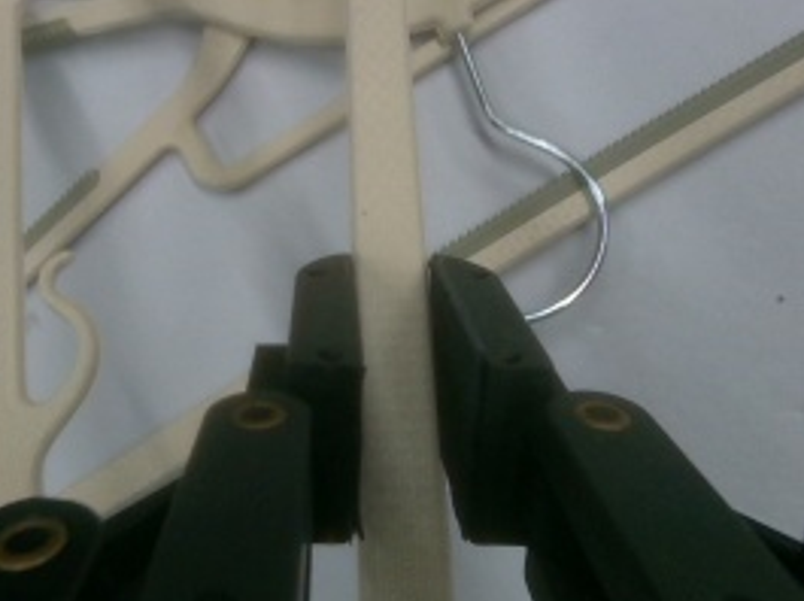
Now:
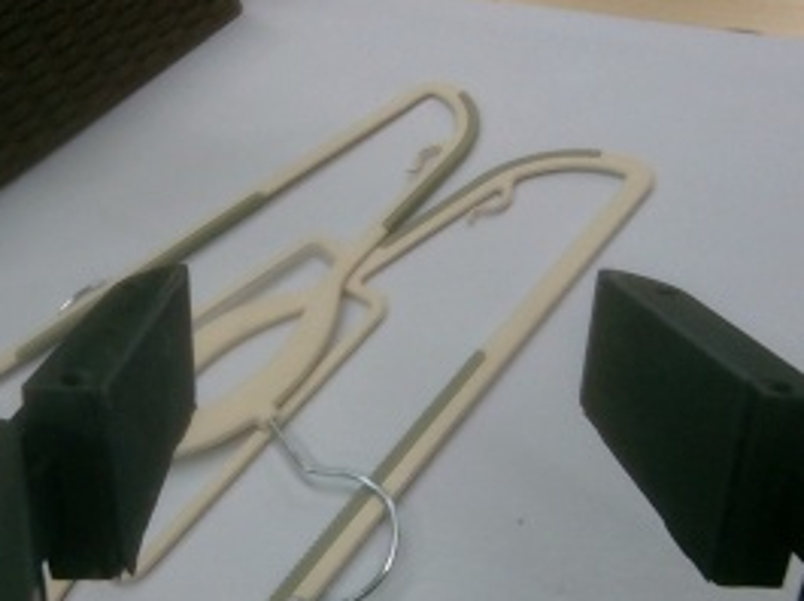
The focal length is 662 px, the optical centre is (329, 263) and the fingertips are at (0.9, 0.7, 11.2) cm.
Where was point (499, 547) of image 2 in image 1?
[728, 320]
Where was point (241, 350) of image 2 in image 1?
out of view
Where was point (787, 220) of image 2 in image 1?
out of view
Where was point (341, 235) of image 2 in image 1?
out of view
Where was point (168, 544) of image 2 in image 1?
[275, 161]
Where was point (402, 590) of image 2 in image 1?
[576, 324]
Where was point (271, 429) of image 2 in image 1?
[455, 44]
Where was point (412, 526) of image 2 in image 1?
[622, 252]
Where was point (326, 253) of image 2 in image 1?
out of view
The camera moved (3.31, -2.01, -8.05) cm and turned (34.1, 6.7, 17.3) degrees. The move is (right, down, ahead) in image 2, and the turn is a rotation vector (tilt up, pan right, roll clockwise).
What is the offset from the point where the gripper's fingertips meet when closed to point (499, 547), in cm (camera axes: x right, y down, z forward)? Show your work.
Same point in image 1: (728, 320)
Lens distortion: small
Without the rotation = (728, 320) rotated by (-34.1, -6.7, -17.3) degrees = (756, 624)
Parallax in x = 756 - 499 = 257 px
Pixels from centre = 756 - 329 = 427 px
Depth = (focal length * move right - pixels from centre * move ahead) / parallax = (662 * 3.31 - 427 * (-8.05)) / 257 = (2191.22 - (-3437.35)) / 257 = 5628.57 / 257 = 21.9 cm
Right of the camera = (x - centre x) * depth / focal length = (499 - 329) * 21.9 / 662 = 5.6 cm
Down from the camera = (y - centre y) * depth / focal length = (547 - 263) * 21.9 / 662 = 9.4 cm
Offset = (right, down, depth) - fingertips = (5.6, 9.4, 21.9) - (0.9, 0.7, 11.2) = (4.7, 8.7, 10.7) cm
Between the fingers? no
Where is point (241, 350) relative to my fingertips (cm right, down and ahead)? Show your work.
Same point in image 1: out of view, so can't triangulate
Depth ~ 29.7 cm
Right of the camera = (x - centre x) * depth / focal length = (241 - 329) * 29.7 / 662 = -3.9 cm
Down from the camera = (y - centre y) * depth / focal length = (350 - 263) * 29.7 / 662 = 3.9 cm
Offset = (right, down, depth) - fingertips = (-3.9, 3.9, 29.7) - (0.9, 0.7, 11.2) = (-4.8, 3.2, 18.5) cm
Between the fingers? no
